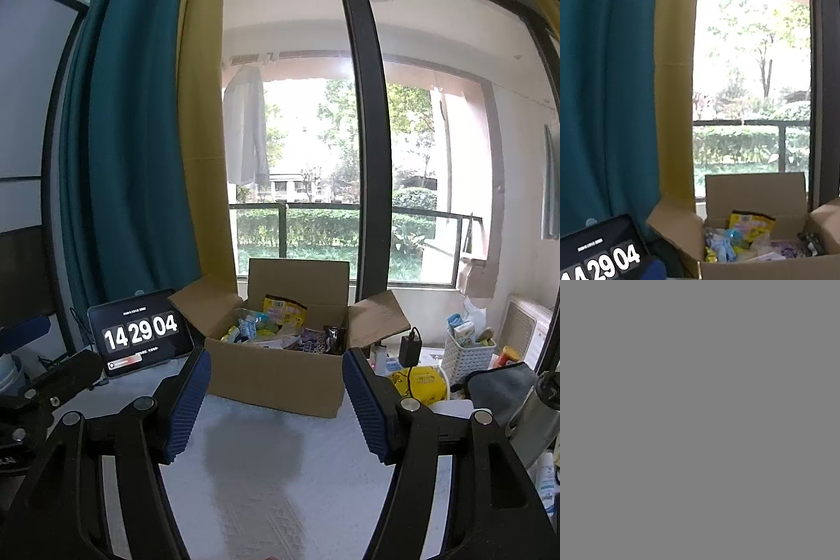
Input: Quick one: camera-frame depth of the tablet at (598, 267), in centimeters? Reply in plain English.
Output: The distance from the camera to the tablet at (598, 267) is 43cm.
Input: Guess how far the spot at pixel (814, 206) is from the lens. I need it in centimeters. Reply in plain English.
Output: The spot at pixel (814, 206) has a depth from the camera of 62cm.
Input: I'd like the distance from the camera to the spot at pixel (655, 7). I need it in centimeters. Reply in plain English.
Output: The camera sees the spot at pixel (655, 7) at a depth of 43cm.
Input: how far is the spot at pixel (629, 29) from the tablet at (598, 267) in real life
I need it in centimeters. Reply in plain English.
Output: Taking depth into account, the tablet at (598, 267) and the spot at pixel (629, 29) are 41cm apart.
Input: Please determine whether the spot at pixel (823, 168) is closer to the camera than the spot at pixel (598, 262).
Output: No.
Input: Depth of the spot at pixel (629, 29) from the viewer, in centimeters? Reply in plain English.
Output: Relative to the camera, the spot at pixel (629, 29) sits at a depth of 43cm.
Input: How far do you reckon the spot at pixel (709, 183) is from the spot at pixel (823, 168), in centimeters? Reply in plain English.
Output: The direct distance between the spot at pixel (709, 183) and the spot at pixel (823, 168) works out to 27cm.
